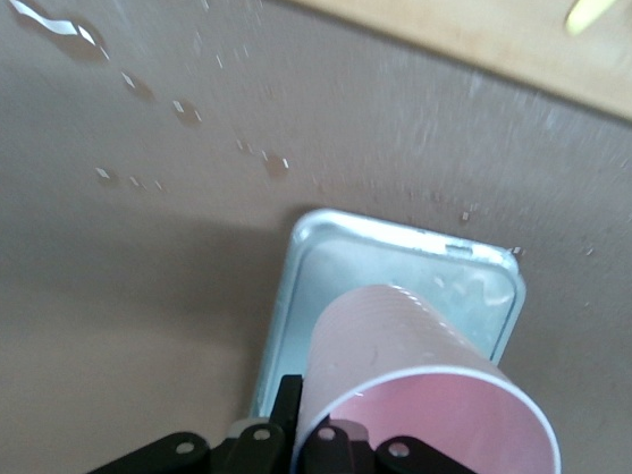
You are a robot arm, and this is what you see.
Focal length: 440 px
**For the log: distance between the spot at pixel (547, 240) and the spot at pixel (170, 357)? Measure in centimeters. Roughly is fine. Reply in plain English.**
Straight-line distance, the spot at pixel (547, 240) to the spot at pixel (170, 357): 27 centimeters.

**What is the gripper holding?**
It is holding a pale pink cup.

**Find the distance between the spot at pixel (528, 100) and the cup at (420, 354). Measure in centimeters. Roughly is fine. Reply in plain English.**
Straight-line distance, the spot at pixel (528, 100) to the cup at (420, 354): 21 centimeters.

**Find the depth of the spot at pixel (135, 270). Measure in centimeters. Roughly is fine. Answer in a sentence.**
The depth of the spot at pixel (135, 270) is 28 centimeters.

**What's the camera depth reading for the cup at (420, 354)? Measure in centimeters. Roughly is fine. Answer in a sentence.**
The cup at (420, 354) sits 11 centimeters from the camera.

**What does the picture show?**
A black gripper holds a pale pink cup above a shiny, silvery rectangular object on a wet grey-brown surface, with a light wood-coloured board at the top right.

